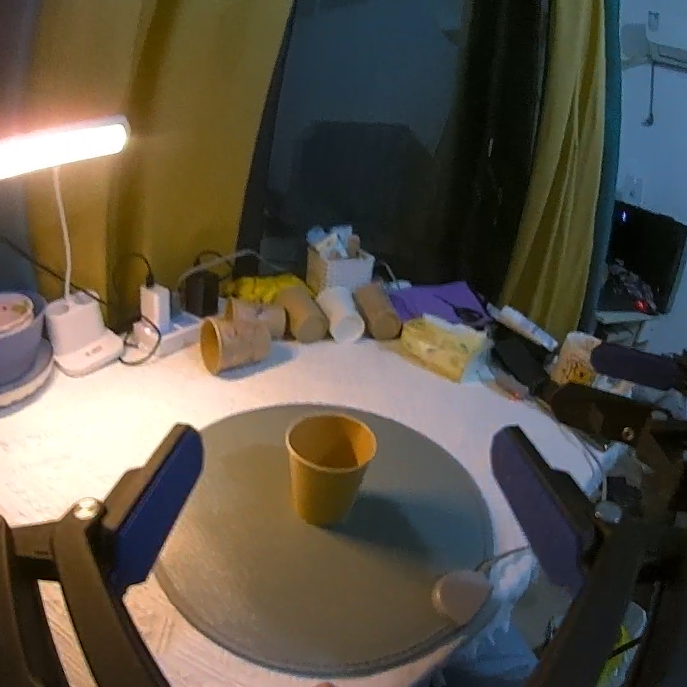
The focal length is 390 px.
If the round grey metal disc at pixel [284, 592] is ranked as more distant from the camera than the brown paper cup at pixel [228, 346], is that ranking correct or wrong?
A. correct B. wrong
B
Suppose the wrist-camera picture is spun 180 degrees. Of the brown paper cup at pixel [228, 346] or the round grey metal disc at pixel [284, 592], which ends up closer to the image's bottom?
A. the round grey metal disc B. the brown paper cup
B
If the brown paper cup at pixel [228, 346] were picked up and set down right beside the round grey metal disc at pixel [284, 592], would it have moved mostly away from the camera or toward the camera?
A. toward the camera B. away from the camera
A
